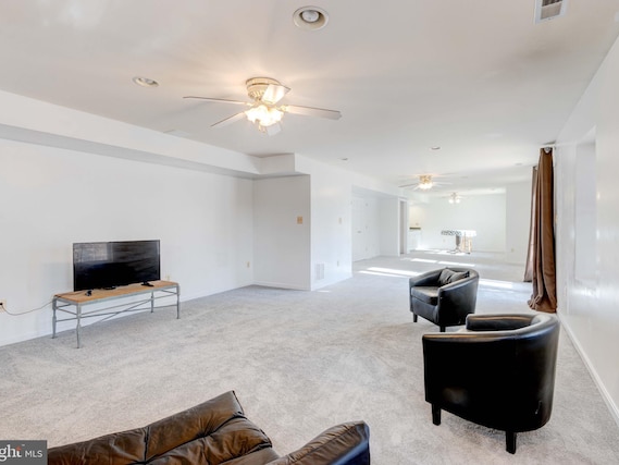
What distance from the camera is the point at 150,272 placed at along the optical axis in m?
4.48

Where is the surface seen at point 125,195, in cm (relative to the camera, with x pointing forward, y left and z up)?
(467, 258, 52)

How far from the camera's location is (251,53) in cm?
236

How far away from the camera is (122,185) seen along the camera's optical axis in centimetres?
463

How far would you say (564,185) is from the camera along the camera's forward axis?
389 cm

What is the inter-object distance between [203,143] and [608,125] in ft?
15.2

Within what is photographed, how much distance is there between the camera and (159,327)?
411 centimetres

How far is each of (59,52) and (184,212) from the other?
3197 mm

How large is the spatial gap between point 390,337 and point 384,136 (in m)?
2.68

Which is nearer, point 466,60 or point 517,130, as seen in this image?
point 466,60

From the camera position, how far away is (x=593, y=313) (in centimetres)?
268

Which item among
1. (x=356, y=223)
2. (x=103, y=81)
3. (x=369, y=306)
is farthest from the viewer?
(x=356, y=223)

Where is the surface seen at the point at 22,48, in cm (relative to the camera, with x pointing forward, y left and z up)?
(234, 200, 128)

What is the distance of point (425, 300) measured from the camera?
3.82 metres

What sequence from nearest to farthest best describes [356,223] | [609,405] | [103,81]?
[609,405], [103,81], [356,223]

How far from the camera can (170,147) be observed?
4.56 m

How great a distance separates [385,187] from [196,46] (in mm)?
7995

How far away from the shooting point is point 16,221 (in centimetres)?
369

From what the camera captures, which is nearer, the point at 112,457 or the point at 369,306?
the point at 112,457

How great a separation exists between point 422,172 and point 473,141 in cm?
286

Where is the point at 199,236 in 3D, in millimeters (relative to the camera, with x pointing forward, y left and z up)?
(5694, 1891, -76)

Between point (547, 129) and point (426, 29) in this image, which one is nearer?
point (426, 29)

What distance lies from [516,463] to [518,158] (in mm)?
5689
